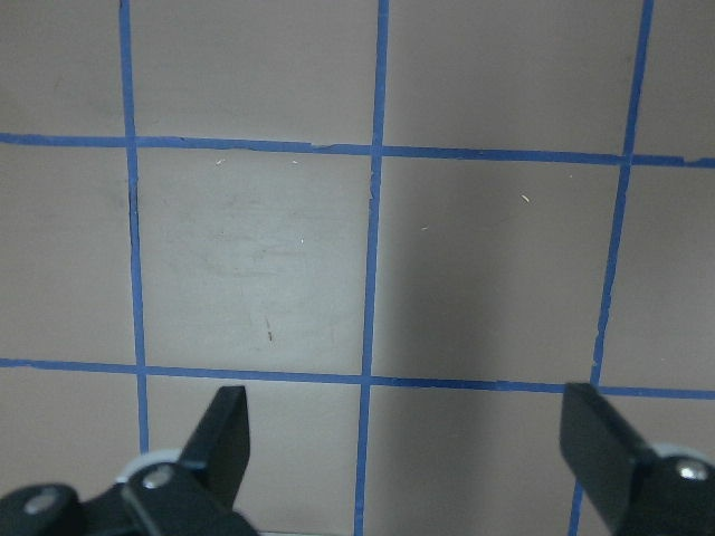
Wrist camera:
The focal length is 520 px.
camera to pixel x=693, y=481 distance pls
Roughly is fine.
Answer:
0.09 metres
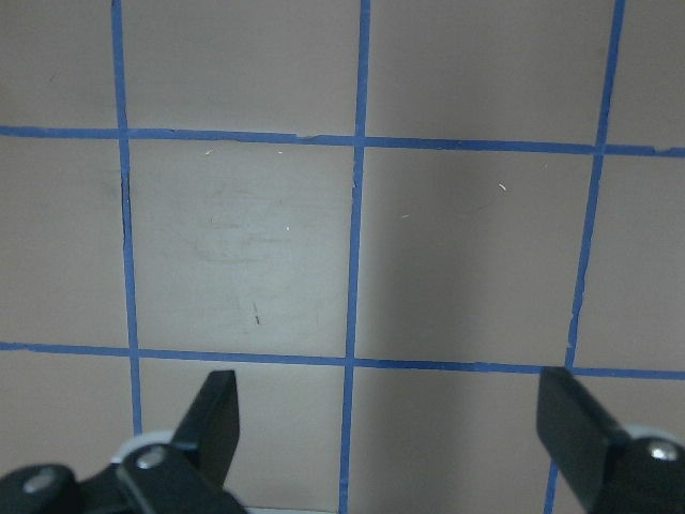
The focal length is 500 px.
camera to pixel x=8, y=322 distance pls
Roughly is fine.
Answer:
0.55 metres
